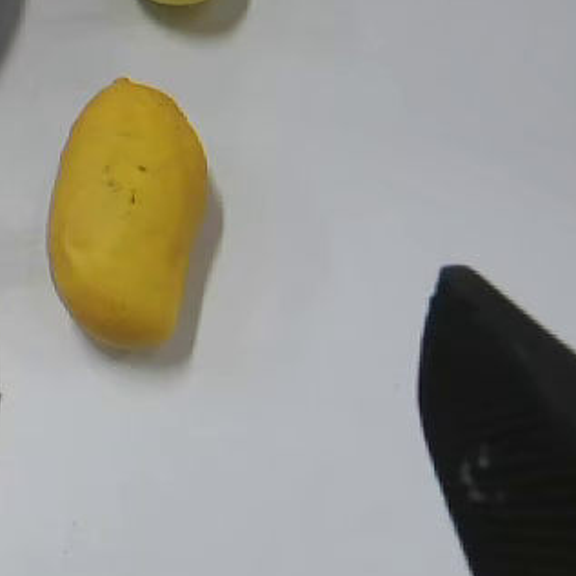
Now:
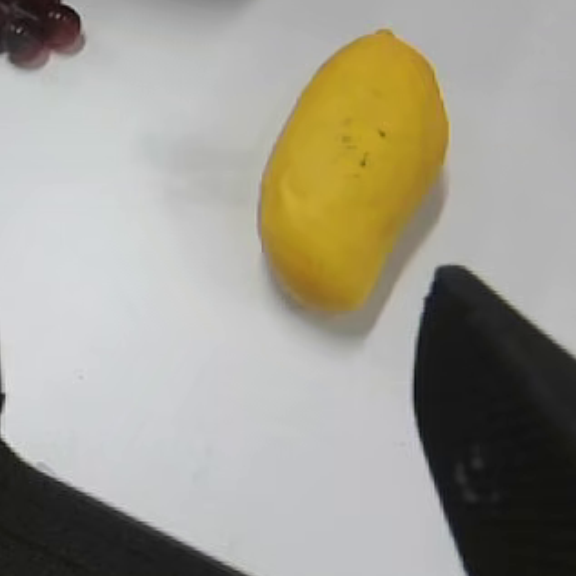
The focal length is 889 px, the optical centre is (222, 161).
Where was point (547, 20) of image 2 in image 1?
[263, 31]
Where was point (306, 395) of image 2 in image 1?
[151, 433]
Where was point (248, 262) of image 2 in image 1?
[60, 330]
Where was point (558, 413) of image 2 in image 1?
on the gripper
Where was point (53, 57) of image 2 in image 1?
out of view
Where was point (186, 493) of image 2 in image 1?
[63, 571]
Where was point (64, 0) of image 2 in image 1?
out of view
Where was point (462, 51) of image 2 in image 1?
[199, 79]
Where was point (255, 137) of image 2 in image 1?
[33, 212]
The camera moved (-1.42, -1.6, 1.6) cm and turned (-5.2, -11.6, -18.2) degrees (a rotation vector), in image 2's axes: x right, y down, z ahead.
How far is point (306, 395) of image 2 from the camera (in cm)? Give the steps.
In image 1: (151, 433)
Lens distortion: small
With the camera's turn undone = (151, 433) rotated by (5.2, 11.6, 18.2) degrees = (261, 340)
Disparity in y = 340 - 395 = -55 px
Pixels from centre = 340 - 161 = 179 px
Depth = (focal length × move down - pixels from centre × move ahead) / disparity = (889 × (-1.6) - 179 × 1.6) / (-55) = (-1422.4 - 286.4) / (-55) = -1708.8 / (-55) = 31.1 cm
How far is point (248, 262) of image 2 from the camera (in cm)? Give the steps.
In image 1: (60, 330)
Lens distortion: small
With the camera's turn undone = (60, 330) rotated by (5.2, 11.6, 18.2) degrees = (209, 217)
Disparity in y = 217 - 262 = -45 px
Pixels from centre = 217 - 161 = 56 px
Depth = (focal length × move down - pixels from centre × move ahead) / disparity = (889 × (-1.6) - 56 × 1.6) / (-45) = (-1422.4 - 89.6) / (-45) = -1512 / (-45) = 33.6 cm
